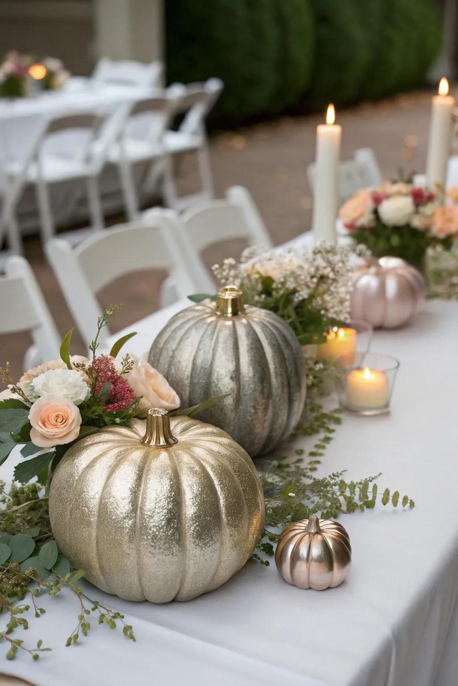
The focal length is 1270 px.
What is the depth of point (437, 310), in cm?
220.8
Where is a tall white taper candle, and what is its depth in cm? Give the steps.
Pixel: (327, 179)
Edges: (323, 239), (331, 105)
Span in pixels = √((331 − 323)² + (239 − 105)²) = 134 px
Real span ≈ 21.8 cm
Distance = focal length × real span / span in pixels = 1270 × 21.8 / 134 = 206.6 cm
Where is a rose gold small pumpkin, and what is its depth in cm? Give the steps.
Pixel: (314, 554)
Edges: (275, 558), (351, 550)
Span in pixels = √((351 − 275)² + (558 − 550)²) = 76 px
Real span ≈ 8.1 cm
Distance = focal length × real span / span in pixels = 1270 × 8.1 / 76 = 135.4 cm
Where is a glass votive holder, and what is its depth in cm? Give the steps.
Pixel: (365, 382)
Edges: (356, 413), (375, 353)
Span in pixels = √((375 − 356)² + (413 − 353)²) = 63 px
Real span ≈ 8.9 cm
Distance = focal length × real span / span in pixels = 1270 × 8.9 / 63 = 179.4 cm
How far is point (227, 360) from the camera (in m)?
1.558
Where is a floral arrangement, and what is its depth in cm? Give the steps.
Pixel: (297, 285)
Edges: (214, 272), (349, 294)
Span in pixels = √((349 − 214)² + (294 − 272)²) = 137 px
Real span ≈ 19.4 cm
Distance = focal length × real span / span in pixels = 1270 × 19.4 / 137 = 179.8 cm
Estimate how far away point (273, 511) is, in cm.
147.5
